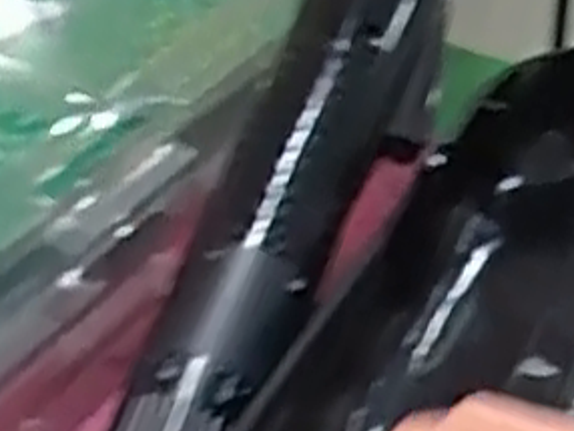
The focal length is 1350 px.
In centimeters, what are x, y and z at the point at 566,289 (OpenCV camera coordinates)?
(9.1, 2.4, 43.6)

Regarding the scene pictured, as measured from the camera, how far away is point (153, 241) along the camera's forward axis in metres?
0.36

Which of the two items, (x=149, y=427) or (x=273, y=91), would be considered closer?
(x=149, y=427)

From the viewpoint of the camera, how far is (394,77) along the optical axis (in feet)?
1.19

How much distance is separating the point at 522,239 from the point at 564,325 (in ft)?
0.10

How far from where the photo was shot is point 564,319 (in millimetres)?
433

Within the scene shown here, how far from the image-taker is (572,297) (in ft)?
1.43

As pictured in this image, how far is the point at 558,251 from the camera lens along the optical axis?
17.46 inches

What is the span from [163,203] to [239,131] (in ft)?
0.09

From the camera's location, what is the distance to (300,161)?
339 mm

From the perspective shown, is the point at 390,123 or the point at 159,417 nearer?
the point at 159,417

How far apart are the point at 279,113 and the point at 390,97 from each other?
0.03 meters

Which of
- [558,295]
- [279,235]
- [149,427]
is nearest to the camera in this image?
[149,427]

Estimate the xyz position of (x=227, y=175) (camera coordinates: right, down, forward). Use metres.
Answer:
(-0.015, -0.010, 0.340)

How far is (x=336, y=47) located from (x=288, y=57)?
1.3 centimetres

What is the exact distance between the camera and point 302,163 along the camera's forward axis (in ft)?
1.11

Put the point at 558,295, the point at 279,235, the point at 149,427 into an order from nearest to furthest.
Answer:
the point at 149,427 → the point at 279,235 → the point at 558,295

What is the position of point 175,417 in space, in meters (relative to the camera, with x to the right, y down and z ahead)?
(-0.025, 0.045, 0.298)

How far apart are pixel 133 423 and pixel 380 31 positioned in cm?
13.0

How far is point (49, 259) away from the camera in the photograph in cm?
31.6

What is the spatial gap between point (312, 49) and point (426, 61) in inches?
1.57

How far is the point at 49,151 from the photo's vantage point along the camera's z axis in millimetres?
359

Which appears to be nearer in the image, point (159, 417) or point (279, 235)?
point (159, 417)
